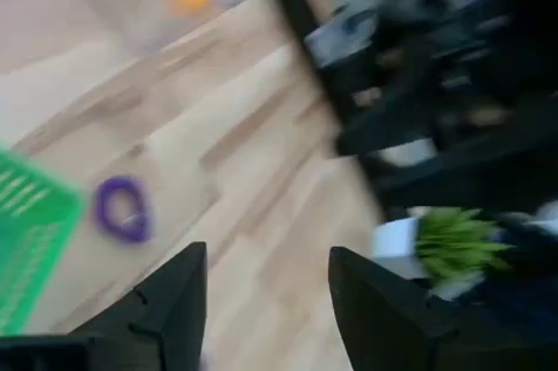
Along the gripper's pointing direction, would the purple spring keychain at (x=130, y=231) lie beyond a 390 millimetres advance? no
I need to line up with the purple spring keychain at (x=130, y=231). How far sideways? 96 millimetres to the left
